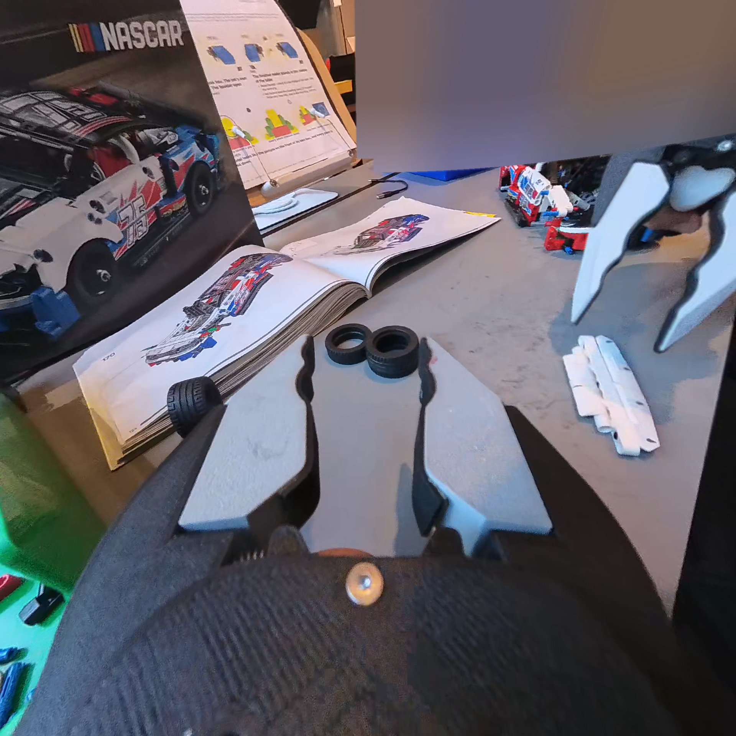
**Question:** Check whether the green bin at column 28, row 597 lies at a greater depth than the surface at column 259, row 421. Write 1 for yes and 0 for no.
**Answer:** 1

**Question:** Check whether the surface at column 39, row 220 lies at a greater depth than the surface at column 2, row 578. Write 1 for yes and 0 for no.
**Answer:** 1

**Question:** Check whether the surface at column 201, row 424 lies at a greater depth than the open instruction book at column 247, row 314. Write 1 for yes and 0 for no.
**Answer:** 0

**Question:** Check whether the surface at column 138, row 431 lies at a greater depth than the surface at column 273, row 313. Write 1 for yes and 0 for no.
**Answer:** 0

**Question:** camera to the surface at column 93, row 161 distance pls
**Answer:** 29.9 cm

